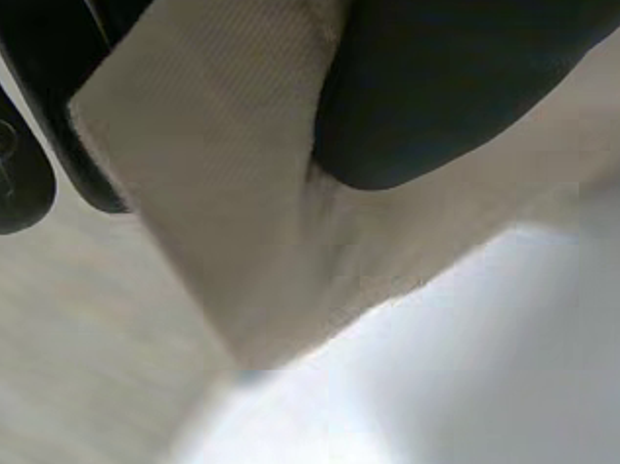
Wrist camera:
- Depth order question: does point (157, 410) come after point (583, 378) going away from the camera?
- Yep
- Depth order question: does point (106, 282) come after point (583, 451) going away from the camera?
- Yep
- distance from camera to point (155, 341)? Answer in a sentence.
- It's roughly 703mm from the lens.
- Please tell me the depth of point (14, 433) as seen from the camera. Answer in a sentence.
- I'd estimate 675mm.
- Tell me how far into the scene point (237, 441) sits, measured from the camera. Answer in a sentence.
- Point (237, 441) sits about 647mm away.
- Judging from the image, how far is point (106, 282) from point (237, 441)? Tell me briefly.
- Straight line: 182mm.
